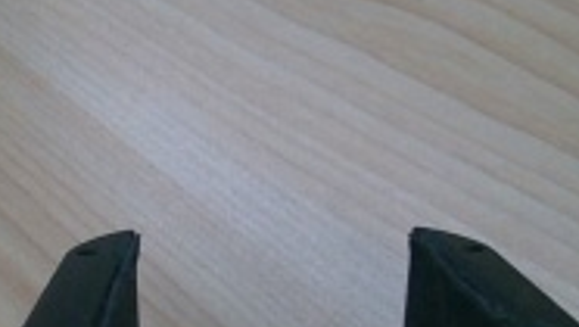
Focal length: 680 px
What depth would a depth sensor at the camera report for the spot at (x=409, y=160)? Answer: 6.2 inches from the camera.
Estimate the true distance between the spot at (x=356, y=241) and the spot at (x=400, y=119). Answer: 1.4 inches or so.
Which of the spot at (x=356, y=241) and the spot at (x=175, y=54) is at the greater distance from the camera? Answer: The spot at (x=175, y=54).
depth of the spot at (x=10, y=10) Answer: Depth: 7.0 inches.
